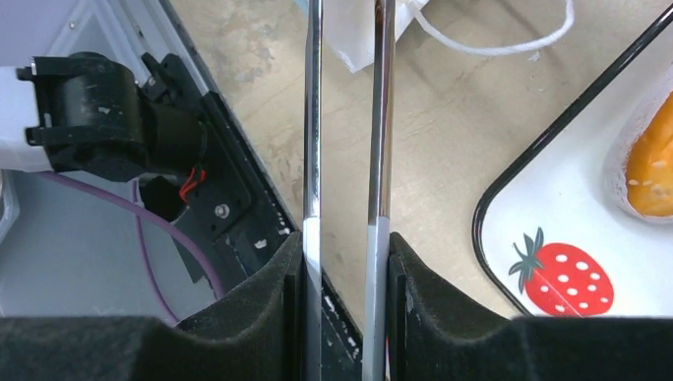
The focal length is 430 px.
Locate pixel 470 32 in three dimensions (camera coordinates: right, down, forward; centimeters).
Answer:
(9.6, -11.2, 30.0)

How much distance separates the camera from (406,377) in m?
0.08

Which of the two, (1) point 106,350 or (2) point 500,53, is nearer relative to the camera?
(1) point 106,350

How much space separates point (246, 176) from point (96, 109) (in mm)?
135

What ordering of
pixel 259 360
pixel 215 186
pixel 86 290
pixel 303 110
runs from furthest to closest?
pixel 86 290 > pixel 215 186 > pixel 303 110 > pixel 259 360

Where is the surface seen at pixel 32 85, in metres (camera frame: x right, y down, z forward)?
(-0.211, -0.073, 0.300)

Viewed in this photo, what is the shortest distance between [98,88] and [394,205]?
23.5cm

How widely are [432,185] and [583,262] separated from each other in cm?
11.1

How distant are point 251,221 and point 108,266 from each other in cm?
22.9

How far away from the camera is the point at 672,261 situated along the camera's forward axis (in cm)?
23.2

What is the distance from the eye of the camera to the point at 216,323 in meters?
0.07

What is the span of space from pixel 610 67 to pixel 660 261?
0.12 meters

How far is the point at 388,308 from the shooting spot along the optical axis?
11.3 centimetres

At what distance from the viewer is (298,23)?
1.250 feet

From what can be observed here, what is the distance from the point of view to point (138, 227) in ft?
1.55

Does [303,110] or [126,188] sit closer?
[303,110]

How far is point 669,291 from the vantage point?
0.23 m

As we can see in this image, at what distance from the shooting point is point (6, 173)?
1.920ft

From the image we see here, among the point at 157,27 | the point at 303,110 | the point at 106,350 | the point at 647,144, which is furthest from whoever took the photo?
the point at 157,27

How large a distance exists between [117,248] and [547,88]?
47.2cm

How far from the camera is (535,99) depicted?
0.905ft

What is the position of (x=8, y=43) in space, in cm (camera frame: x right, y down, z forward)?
(-42.3, -18.9, 55.7)

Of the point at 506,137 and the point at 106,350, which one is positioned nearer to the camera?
the point at 106,350
